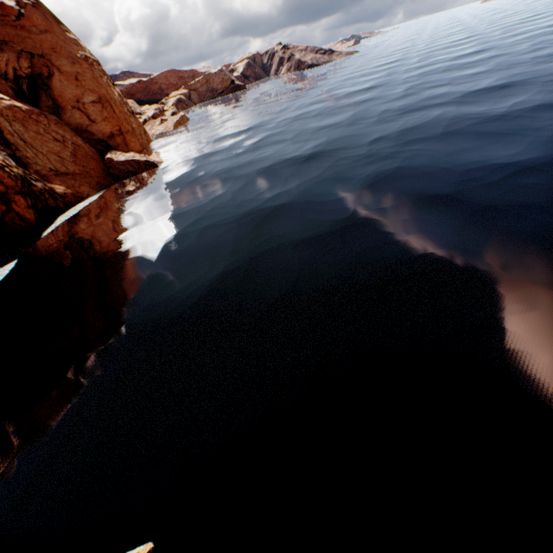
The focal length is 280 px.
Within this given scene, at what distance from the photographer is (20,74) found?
29609 millimetres

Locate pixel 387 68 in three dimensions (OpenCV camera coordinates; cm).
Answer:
(2151, -4026, 5356)

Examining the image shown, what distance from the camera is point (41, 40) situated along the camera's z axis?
32.6 meters

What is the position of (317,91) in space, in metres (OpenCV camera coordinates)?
(7.73, -34.90, 52.06)

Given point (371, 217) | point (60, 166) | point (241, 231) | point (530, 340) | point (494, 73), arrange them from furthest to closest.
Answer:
point (494, 73)
point (60, 166)
point (241, 231)
point (371, 217)
point (530, 340)

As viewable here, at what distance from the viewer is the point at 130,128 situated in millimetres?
39781

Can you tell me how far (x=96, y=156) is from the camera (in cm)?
3173

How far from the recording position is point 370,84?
4384cm

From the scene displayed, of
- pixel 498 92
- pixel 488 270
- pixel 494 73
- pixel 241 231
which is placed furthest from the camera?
pixel 494 73

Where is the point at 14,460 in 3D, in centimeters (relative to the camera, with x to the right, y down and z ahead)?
(-738, 519, 779)

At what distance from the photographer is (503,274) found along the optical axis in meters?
8.81

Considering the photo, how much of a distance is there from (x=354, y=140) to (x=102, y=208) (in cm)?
2304

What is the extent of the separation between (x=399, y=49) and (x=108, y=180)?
8952 centimetres

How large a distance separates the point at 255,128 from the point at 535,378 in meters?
39.6

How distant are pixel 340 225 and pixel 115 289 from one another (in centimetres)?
1154

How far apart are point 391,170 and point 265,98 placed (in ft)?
186

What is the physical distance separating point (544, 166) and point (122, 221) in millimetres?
25885

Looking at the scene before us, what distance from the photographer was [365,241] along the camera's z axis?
12.0 metres

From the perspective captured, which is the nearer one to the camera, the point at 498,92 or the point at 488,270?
the point at 488,270

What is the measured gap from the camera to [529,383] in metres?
6.32

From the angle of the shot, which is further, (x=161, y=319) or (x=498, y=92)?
(x=498, y=92)

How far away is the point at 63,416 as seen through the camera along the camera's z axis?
8555mm

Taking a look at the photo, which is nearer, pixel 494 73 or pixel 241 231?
pixel 241 231
